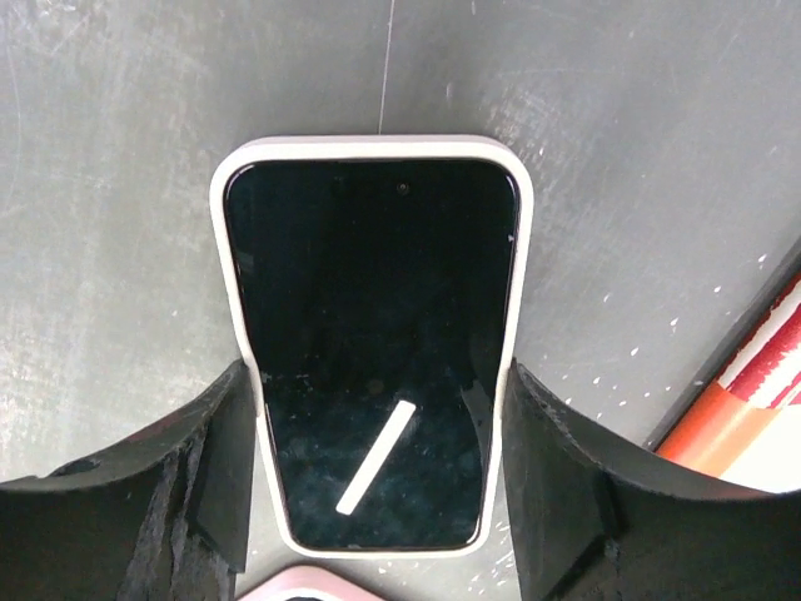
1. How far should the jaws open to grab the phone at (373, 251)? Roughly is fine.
3in.
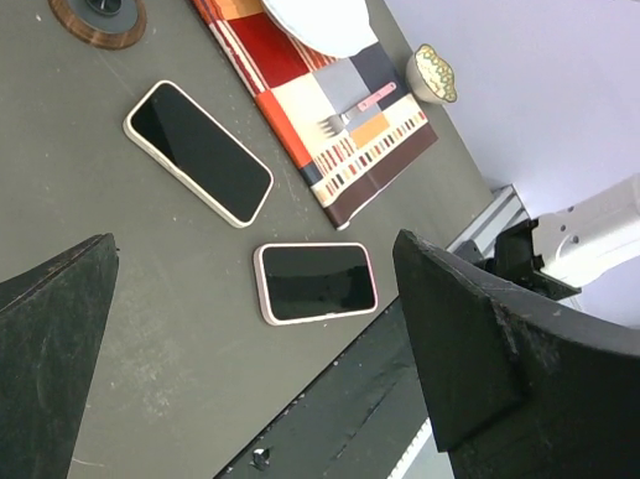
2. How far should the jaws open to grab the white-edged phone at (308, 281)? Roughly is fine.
3in.
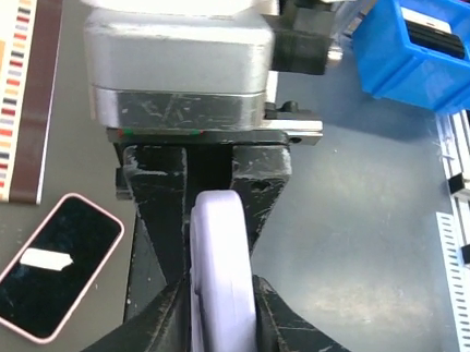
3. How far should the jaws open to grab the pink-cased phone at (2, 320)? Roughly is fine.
3in.
